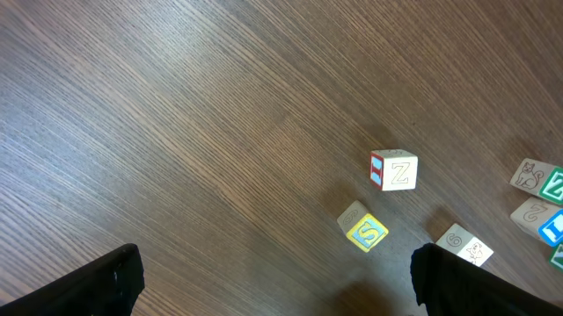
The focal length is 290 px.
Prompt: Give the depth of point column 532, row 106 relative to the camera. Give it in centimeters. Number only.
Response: 27.4

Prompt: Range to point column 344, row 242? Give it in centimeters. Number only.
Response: 29.0

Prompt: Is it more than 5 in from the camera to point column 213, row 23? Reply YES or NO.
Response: YES

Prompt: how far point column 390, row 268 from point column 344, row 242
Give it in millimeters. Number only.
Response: 61

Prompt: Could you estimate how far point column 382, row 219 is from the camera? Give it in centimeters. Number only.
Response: 28.8

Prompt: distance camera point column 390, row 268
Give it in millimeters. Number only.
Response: 302

